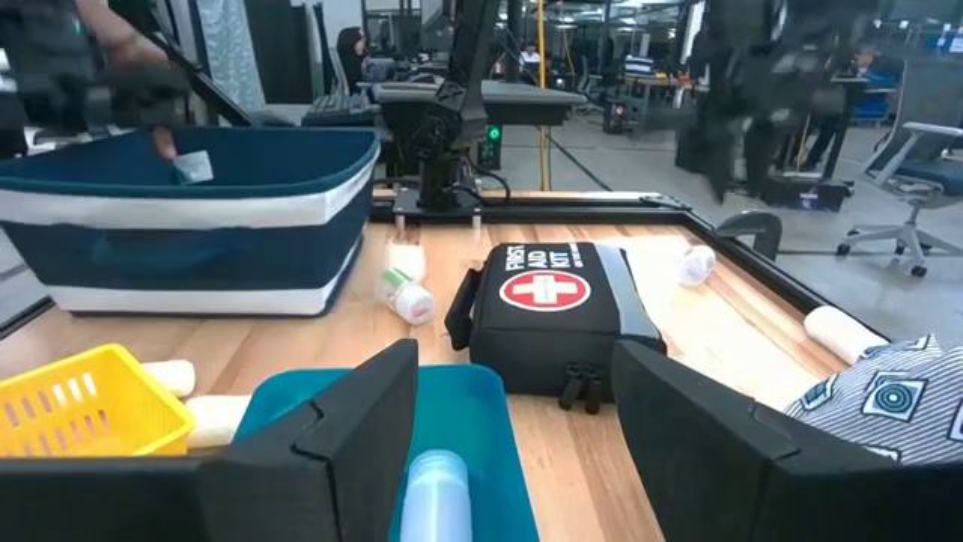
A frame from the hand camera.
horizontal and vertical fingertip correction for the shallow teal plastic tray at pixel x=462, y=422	Left 18mm, down 120mm.
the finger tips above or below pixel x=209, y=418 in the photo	Above.
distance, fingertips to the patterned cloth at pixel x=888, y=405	183mm.
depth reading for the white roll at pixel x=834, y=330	412mm.
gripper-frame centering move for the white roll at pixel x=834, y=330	Right 293mm, down 134mm.
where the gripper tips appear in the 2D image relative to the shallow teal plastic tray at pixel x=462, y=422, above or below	Above.
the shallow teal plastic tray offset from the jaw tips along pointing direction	134mm.
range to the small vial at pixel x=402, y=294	434mm.
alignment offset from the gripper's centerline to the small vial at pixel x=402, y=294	Left 76mm, down 114mm.
